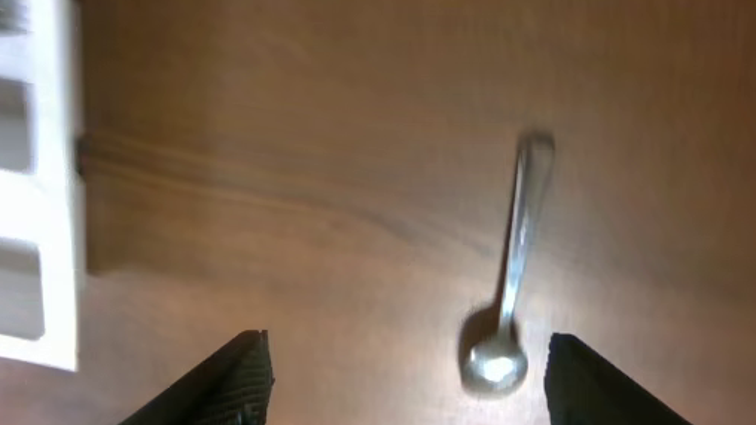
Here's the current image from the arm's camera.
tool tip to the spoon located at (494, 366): 242 millimetres
